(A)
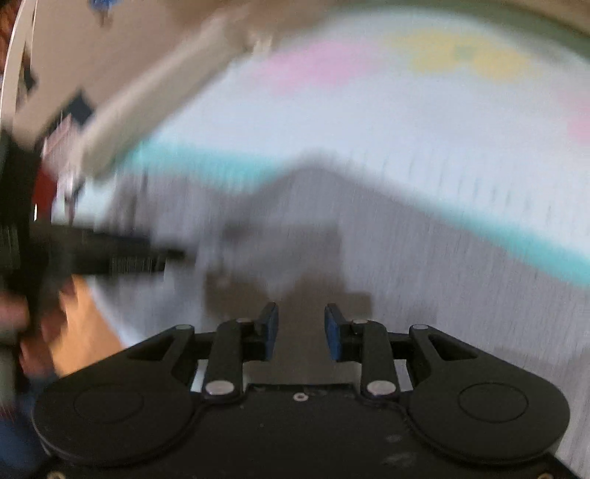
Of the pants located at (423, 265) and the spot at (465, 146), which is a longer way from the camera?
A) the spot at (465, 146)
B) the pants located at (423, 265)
A
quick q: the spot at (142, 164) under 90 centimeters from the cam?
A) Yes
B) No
A
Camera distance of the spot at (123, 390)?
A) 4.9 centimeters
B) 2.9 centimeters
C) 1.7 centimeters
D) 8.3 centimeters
A
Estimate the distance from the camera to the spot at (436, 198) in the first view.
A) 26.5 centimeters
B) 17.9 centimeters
A
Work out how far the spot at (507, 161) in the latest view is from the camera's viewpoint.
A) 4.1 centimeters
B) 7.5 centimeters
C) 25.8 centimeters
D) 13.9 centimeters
C
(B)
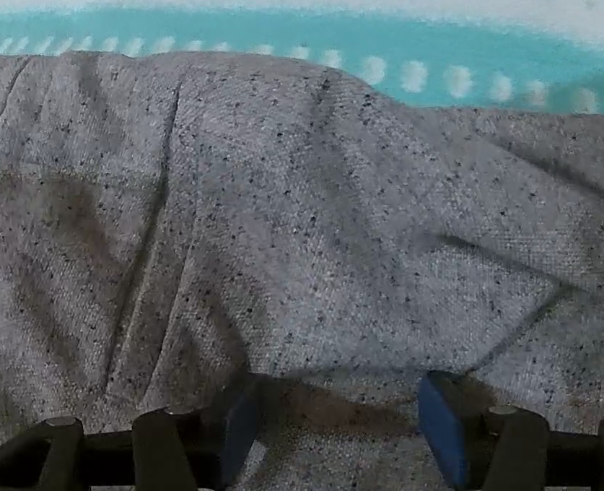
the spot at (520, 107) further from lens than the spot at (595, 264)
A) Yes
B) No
A
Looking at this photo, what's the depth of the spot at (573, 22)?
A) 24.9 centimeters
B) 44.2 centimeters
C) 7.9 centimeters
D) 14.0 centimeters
A
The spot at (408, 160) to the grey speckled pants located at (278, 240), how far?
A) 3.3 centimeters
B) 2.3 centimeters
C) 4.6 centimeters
C
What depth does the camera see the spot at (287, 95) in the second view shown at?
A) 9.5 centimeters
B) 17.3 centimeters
B
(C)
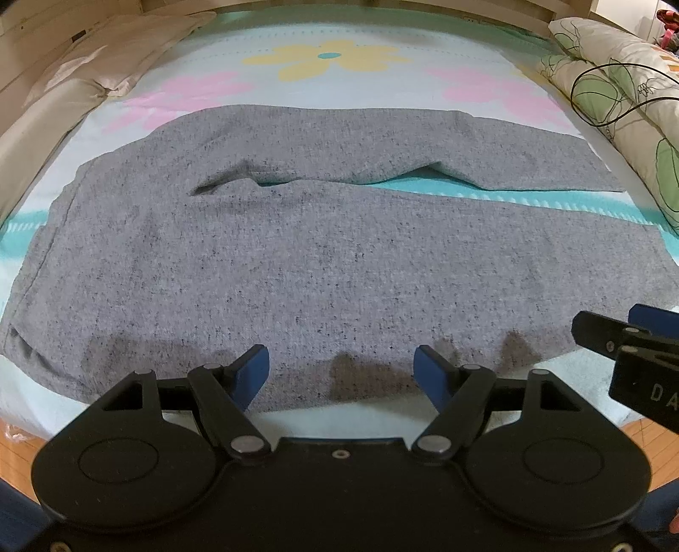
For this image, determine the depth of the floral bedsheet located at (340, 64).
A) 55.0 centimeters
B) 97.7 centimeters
A
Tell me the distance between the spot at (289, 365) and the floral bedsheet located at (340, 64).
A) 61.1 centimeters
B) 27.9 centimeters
A
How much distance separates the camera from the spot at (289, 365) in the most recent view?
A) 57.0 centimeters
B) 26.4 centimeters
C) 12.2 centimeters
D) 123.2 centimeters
B
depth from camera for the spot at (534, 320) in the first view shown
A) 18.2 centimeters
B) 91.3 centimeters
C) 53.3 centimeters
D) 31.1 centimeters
A
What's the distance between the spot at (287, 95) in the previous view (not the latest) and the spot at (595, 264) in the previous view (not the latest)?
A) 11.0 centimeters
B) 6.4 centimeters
A
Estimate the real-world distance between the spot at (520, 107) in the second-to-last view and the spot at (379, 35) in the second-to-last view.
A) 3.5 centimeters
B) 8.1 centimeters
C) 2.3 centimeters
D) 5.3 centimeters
B
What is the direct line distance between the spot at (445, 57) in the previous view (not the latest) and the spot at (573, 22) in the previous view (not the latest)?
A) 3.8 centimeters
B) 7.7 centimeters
B
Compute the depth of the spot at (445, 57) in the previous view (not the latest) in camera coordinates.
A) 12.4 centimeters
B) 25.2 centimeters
B
